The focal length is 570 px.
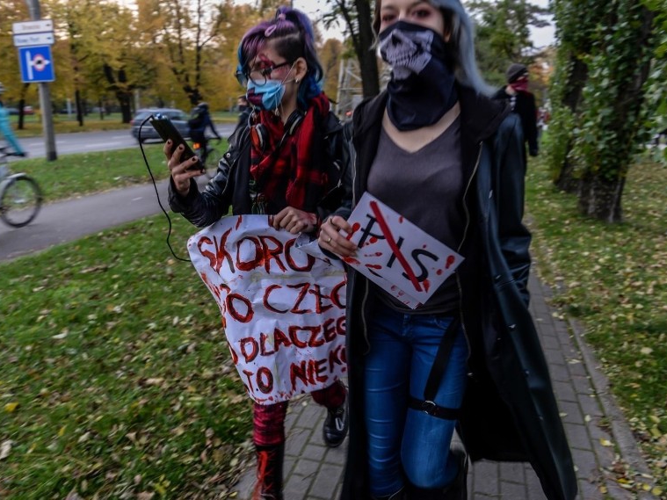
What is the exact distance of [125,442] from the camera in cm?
335

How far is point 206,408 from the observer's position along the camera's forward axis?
3.73 metres

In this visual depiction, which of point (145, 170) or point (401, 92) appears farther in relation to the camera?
point (145, 170)

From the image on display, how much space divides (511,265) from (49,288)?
4.98 m

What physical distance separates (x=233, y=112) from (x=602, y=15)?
71.1m

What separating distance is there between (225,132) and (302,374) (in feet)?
119

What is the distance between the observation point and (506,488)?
3.00m

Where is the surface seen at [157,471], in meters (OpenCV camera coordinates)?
(-0.98, 1.23, 3.12)

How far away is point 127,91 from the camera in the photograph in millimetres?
40313

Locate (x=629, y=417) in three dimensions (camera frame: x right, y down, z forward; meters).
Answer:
(1.85, 1.05, 3.57)

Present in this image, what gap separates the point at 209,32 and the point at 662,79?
98.4 feet

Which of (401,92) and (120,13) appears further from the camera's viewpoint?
(120,13)

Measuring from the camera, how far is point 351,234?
78.2 inches

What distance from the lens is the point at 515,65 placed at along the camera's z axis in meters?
8.80

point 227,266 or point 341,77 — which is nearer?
point 227,266

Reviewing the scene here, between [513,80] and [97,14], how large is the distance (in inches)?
1248

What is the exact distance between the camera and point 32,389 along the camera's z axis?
151 inches

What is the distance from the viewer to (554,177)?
40.4ft

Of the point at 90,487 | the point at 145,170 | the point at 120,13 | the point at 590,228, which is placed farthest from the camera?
the point at 120,13

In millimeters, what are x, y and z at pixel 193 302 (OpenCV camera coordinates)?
(-1360, 513, 5478)

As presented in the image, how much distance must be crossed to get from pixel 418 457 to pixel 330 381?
75 centimetres

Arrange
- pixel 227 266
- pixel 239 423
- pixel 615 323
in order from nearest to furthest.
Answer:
pixel 227 266, pixel 239 423, pixel 615 323

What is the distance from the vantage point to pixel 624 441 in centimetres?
334
